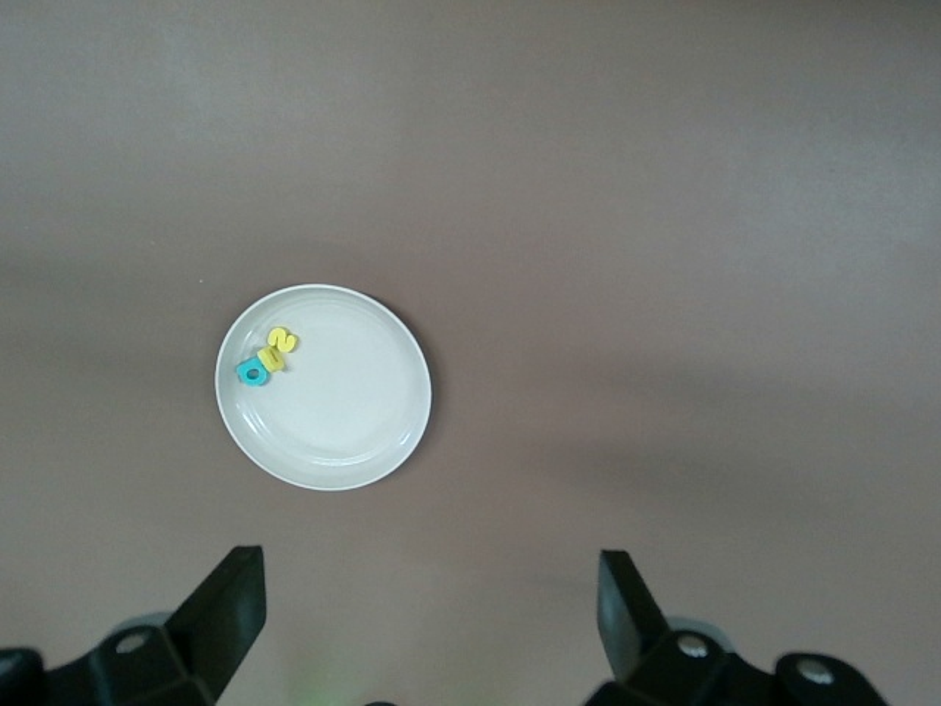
Along the line the hand is pointing, how far ahead of the fingertips does the plate at [334, 419] lie (centimeters)? ~38.7 centimeters.
Which side would I find the plate at [334, 419] on relative to my fingers, left or right? Left.
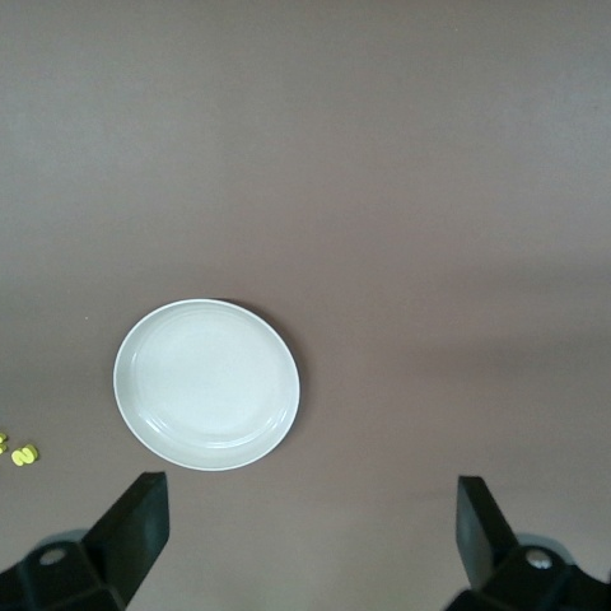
Along the line the hand is pointing, how far ahead of the fingertips does the plate at [206, 376] lie (centimeters)? ~38.1 centimeters.
Which side would I find the plate at [206, 376] on relative to my fingers, left or right? Left.
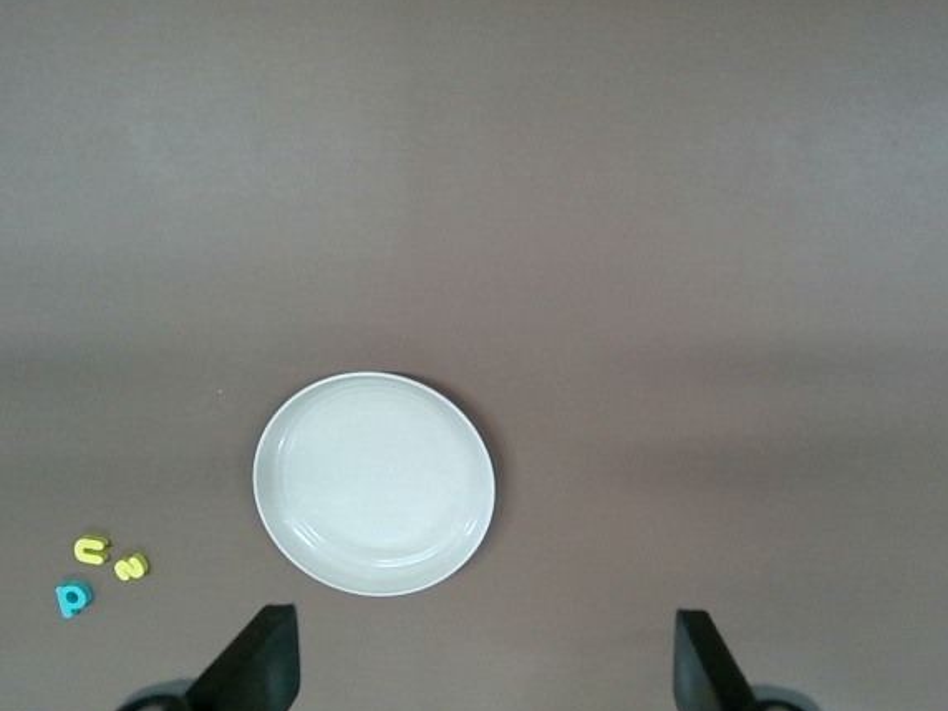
Along the line the hand is pointing, how far ahead of the fingertips does the plate at [373, 474] lie (centimeters)? ~38.2 centimeters.
Which side would I find the plate at [373, 474] on relative to my fingers, left or right? Left.
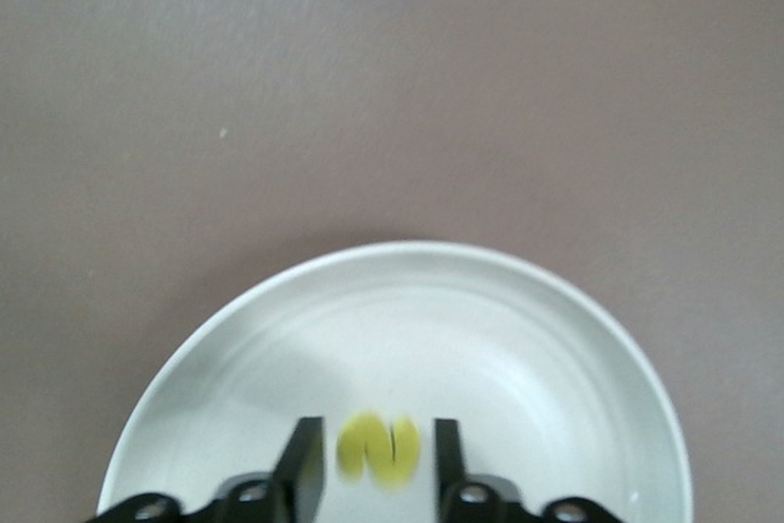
Along the line the hand is pointing, how far ahead of the fingertips does the plate at [424, 331] lie (centimeters)? ~4.1 centimeters.
Which side would I find the plate at [424, 331] on relative to my fingers, left or right? Right.
